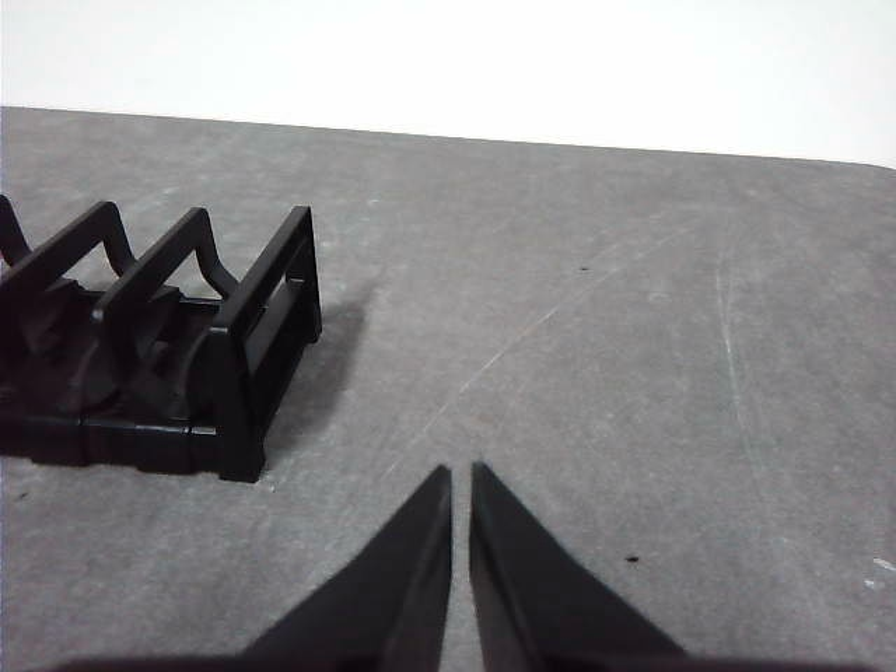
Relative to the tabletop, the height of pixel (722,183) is 0.0 centimetres.
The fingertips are 11.7 centimetres off the tabletop.
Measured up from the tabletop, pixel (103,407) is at 2.1 centimetres.
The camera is 21.1 centimetres above the tabletop.
